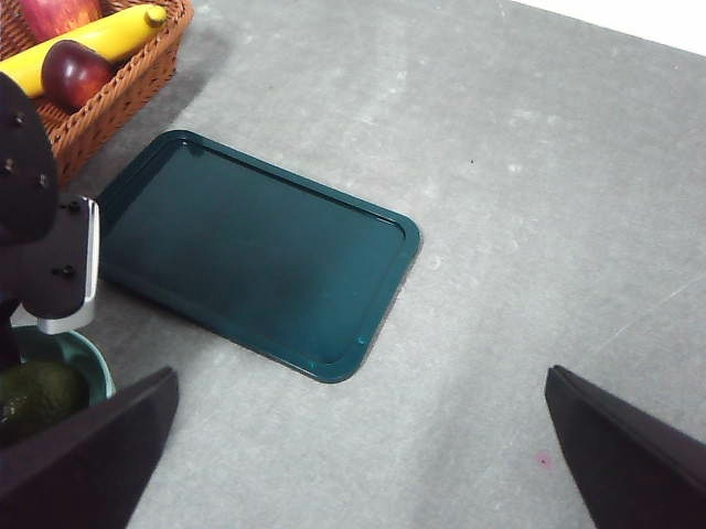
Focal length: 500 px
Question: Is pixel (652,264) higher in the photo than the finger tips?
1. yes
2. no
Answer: 1

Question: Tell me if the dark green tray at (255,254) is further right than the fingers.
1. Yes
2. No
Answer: 2

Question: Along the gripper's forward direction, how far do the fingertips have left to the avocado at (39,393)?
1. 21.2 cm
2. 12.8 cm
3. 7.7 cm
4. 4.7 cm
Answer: 2

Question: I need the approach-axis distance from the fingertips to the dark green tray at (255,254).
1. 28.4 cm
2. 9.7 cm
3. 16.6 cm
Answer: 1

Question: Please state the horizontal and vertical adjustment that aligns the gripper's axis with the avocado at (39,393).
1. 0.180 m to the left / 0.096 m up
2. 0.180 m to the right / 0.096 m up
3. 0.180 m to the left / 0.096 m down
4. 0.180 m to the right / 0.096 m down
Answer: 3

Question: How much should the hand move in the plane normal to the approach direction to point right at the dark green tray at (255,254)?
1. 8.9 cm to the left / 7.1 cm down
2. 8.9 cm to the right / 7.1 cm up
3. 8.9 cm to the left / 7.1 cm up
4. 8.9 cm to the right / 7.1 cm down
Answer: 1

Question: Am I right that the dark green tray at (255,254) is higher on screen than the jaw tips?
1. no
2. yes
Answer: 2

